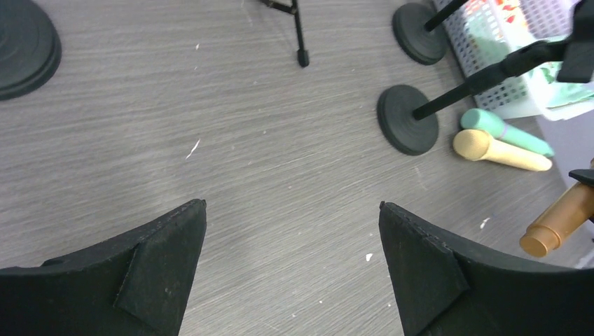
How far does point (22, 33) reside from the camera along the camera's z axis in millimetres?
261

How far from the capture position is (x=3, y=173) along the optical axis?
0.246 meters

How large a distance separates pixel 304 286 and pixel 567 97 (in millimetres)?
584

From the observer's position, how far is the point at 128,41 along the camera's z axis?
0.313 metres

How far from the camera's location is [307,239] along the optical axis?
13.53 inches

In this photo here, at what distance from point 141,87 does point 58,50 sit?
0.243 ft

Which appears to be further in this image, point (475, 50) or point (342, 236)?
point (475, 50)

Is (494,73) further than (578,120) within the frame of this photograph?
No

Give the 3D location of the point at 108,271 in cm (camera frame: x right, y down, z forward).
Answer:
(-4.6, 2.5, 7.3)

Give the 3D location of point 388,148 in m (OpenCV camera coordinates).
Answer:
(0.130, -0.030, 0.427)

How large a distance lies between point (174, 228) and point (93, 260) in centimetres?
3.7

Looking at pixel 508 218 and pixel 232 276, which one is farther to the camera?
pixel 508 218

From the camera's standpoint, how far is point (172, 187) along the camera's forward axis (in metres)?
0.297

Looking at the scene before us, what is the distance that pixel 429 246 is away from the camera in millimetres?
93

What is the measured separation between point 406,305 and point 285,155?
260 mm

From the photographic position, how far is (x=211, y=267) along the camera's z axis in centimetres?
29.4

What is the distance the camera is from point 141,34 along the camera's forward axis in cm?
32.1

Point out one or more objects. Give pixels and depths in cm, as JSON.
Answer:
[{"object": "cream-yellow microphone", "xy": [501, 150], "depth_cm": 47.3}, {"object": "teal microphone", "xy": [506, 131], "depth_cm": 49.3}]
